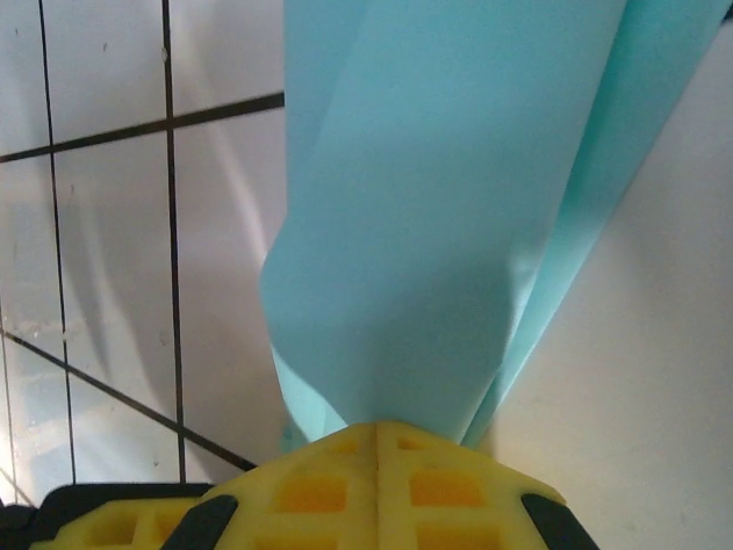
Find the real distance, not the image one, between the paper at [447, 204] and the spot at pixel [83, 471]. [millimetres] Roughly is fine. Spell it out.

Two hundred twenty-five millimetres.

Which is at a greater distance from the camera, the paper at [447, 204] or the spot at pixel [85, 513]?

The spot at pixel [85, 513].

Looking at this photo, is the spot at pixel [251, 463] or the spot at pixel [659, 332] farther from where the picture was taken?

The spot at pixel [251, 463].

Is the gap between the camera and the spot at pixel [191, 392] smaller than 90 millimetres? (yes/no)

No.

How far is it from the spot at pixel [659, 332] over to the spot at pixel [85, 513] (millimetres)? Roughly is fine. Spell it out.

One hundred twenty millimetres.

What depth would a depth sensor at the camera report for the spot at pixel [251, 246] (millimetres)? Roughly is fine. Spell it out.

One hundred twenty-two millimetres.

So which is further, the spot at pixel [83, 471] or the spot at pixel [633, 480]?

The spot at pixel [83, 471].

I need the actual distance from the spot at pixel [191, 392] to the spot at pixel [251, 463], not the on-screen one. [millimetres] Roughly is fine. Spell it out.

Thirty-three millimetres.

